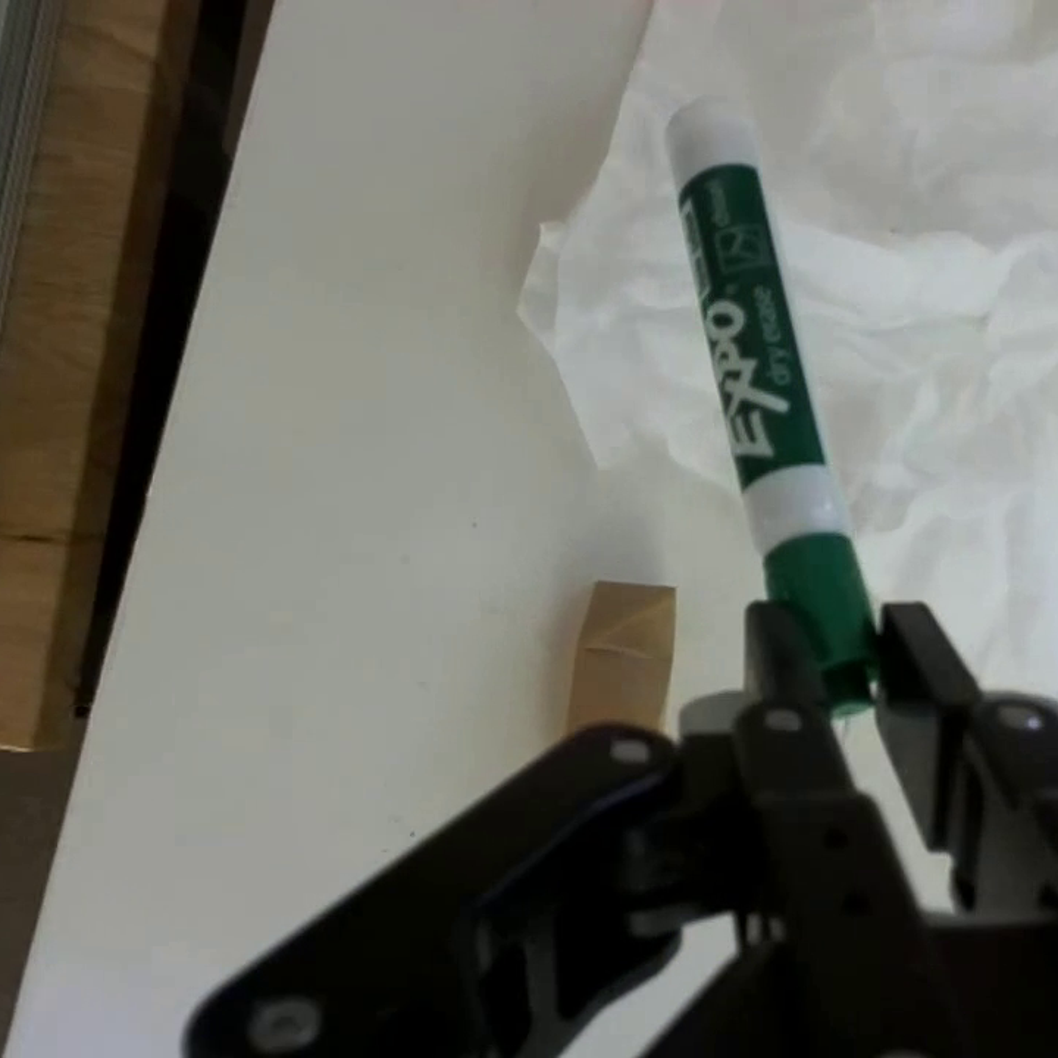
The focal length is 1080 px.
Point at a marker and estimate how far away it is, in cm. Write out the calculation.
Pixel: (753, 322)
Opposite edges: (723, 421), (811, 398)
Apparent span = sqrt((811 - 723)^2 + (421 - 398)^2) = 91 px
Real span ≈ 1.6 cm
Depth = focal length * real span / apparent span = 1080 * 1.6 / 91 = 19.0 cm
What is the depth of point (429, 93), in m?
0.272
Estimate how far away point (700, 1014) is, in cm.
8.7
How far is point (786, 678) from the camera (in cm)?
14.4
